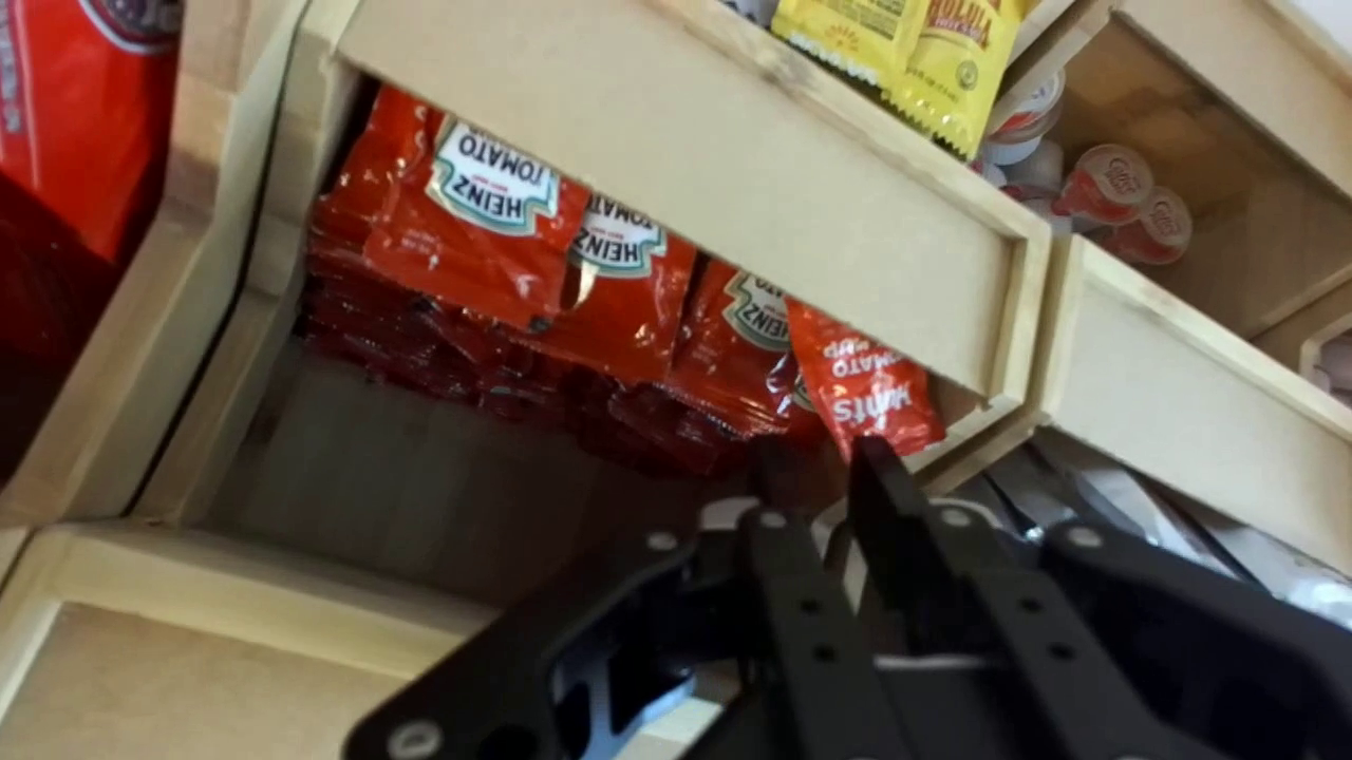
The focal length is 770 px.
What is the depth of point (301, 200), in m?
0.137
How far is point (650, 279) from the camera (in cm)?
16.2
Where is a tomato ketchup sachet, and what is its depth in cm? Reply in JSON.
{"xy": [866, 383], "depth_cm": 17.0}
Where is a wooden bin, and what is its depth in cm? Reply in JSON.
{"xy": [106, 425], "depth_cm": 11.2}
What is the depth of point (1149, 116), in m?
0.301
